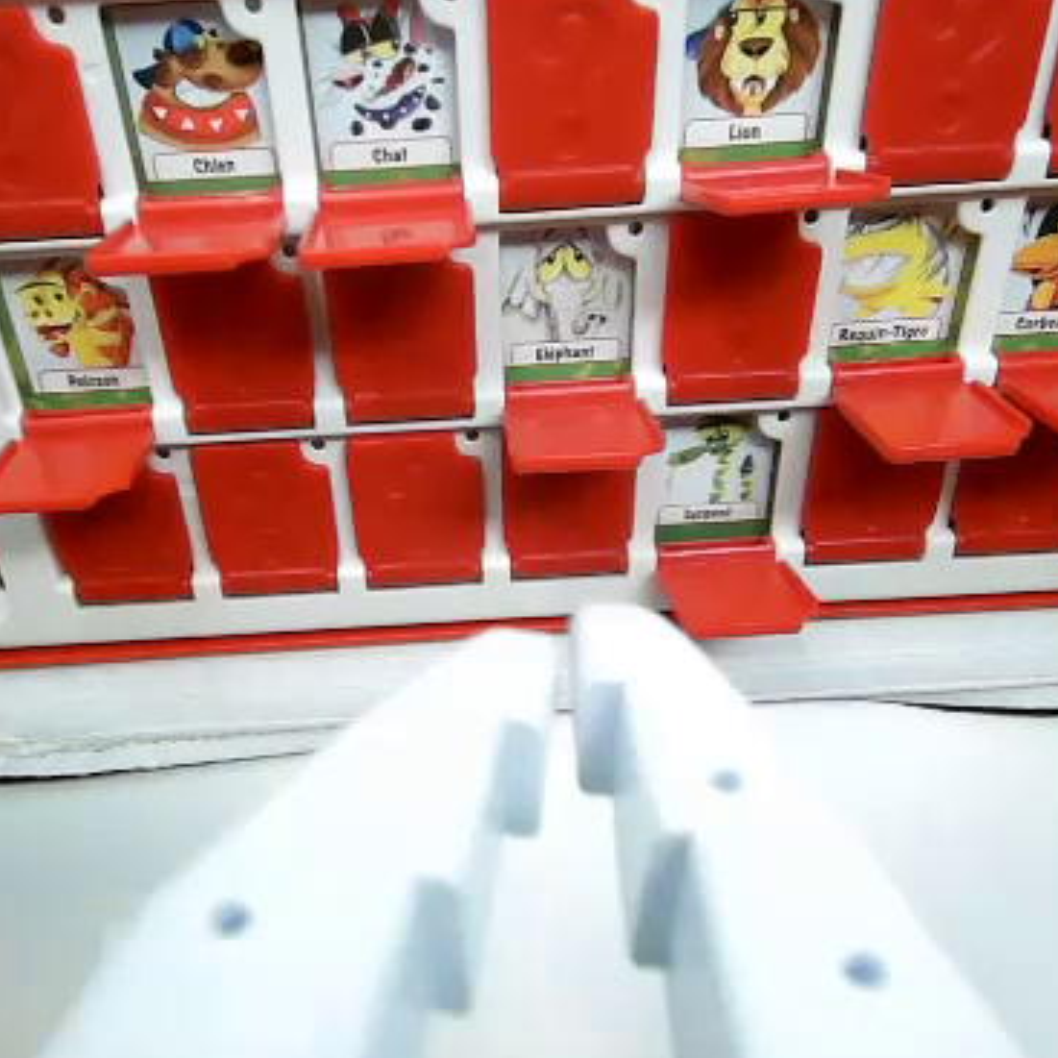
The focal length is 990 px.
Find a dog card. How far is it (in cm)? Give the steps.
Pixel: (194, 87)
Endpoints: (123, 106), (263, 88)
Size in pixels = sqrt((263 - 123)^2 + (106 - 88)^2) = 141 px
Actual size: about 2.5 cm
Depth = focal length * actual size / size in pixels = 990 * 2.5 / 141 = 17.6 cm
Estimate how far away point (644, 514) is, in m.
0.21
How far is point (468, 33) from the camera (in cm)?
16.6
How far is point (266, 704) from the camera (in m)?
0.23
